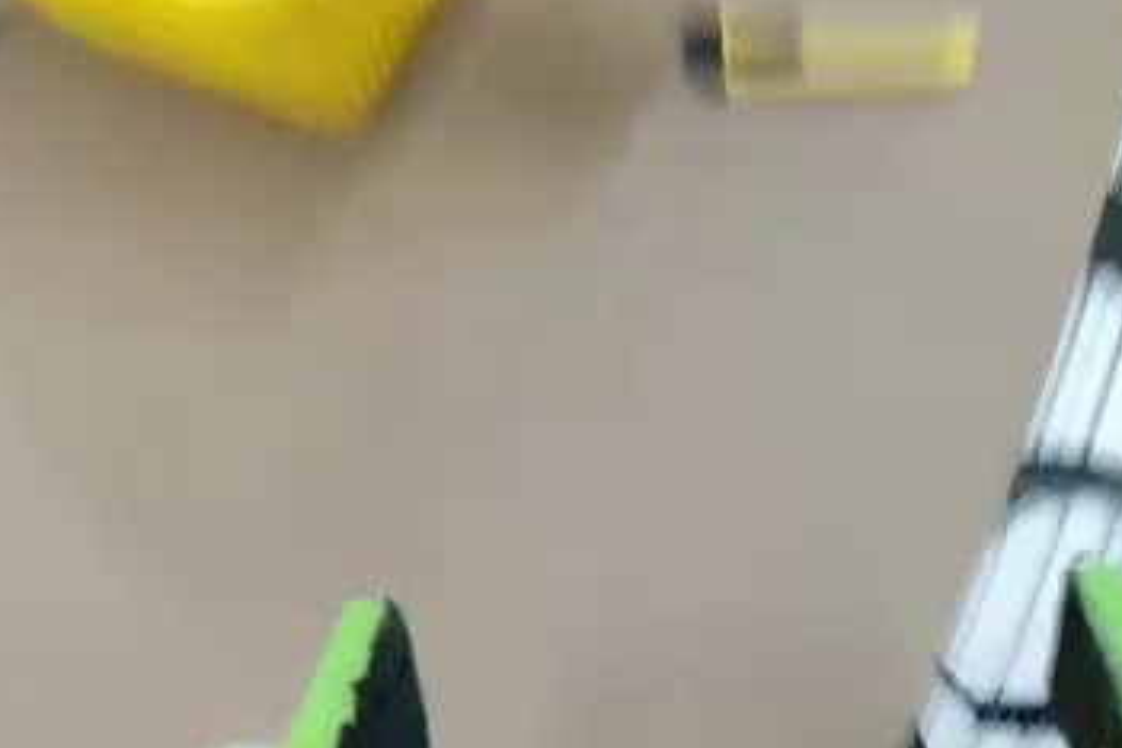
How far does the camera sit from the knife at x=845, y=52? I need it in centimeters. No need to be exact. About 56 centimeters from the camera.
